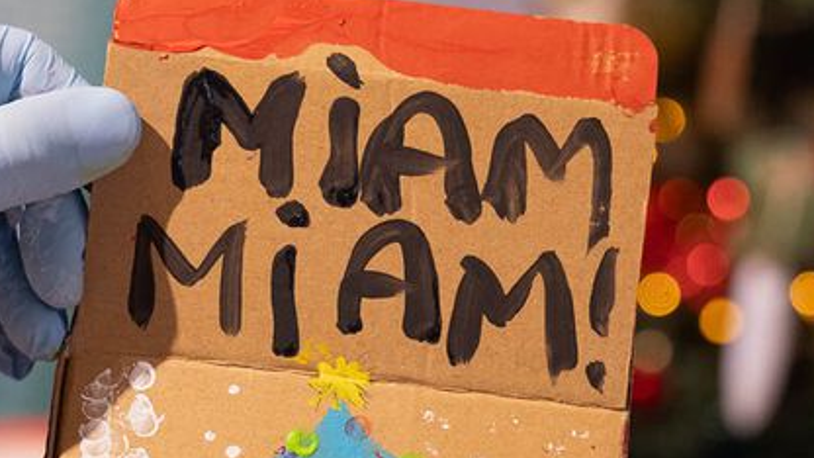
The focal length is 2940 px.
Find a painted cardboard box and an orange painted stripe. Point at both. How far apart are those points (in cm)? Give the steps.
Painted cardboard box: pixel (349, 380), depth ≈ 79.5 cm
Orange painted stripe: pixel (390, 38), depth ≈ 80.3 cm
Offset across the image ≈ 9.4 cm
Depth offset = 80.3 - 79.5 = 0.8 cm
Total distance = √(offset across the image² + depth offset²) = √(9.4² + 0.8²) = 9.4 cm
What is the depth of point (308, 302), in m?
0.795
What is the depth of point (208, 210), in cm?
79.6
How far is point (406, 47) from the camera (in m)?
0.802
